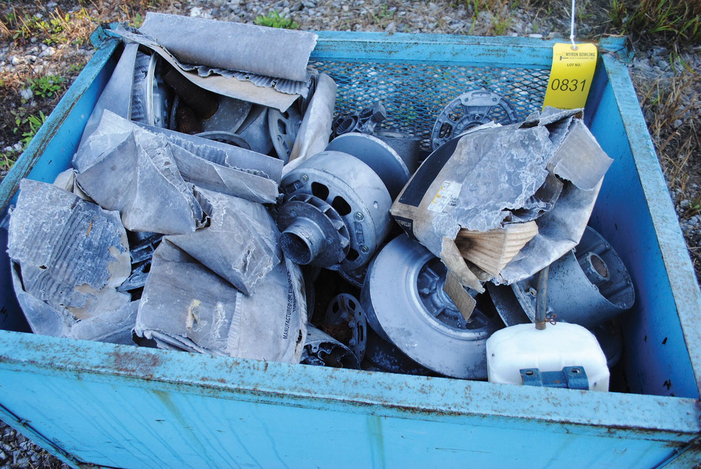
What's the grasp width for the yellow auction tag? 7.5 cm.
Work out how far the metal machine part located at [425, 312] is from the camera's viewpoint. 89.1 cm.
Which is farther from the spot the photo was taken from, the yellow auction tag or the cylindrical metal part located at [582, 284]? The yellow auction tag.
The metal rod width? 1.5 cm.
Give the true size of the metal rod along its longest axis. 8.4 cm.
